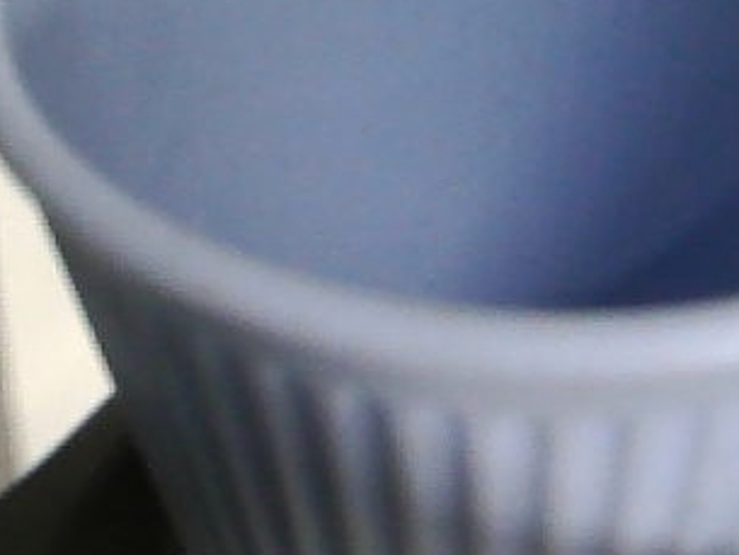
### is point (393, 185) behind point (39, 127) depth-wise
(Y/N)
Y.

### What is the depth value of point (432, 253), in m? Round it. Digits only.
0.15

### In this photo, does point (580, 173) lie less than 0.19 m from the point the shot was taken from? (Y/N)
Y.

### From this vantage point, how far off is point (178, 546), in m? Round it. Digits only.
0.11

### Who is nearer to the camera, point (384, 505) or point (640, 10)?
point (384, 505)

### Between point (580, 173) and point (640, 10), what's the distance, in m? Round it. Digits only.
0.02

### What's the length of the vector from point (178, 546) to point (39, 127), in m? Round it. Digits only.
0.05

